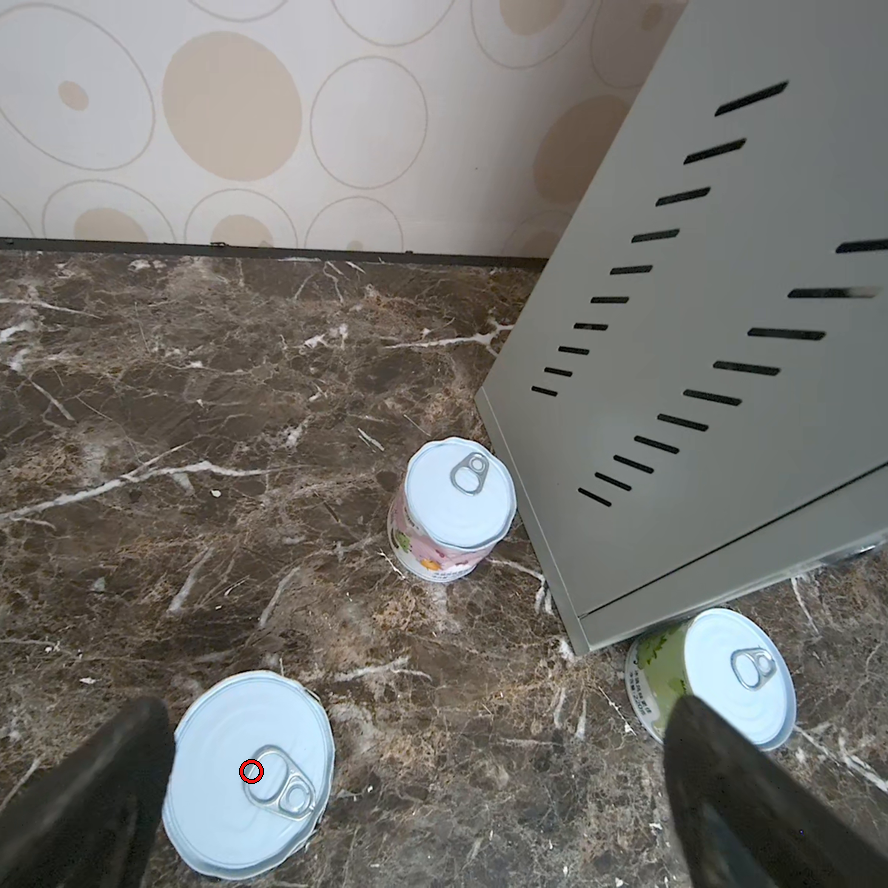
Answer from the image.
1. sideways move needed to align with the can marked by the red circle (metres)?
left: 0.072 m
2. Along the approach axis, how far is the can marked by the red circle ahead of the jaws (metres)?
0.076 m
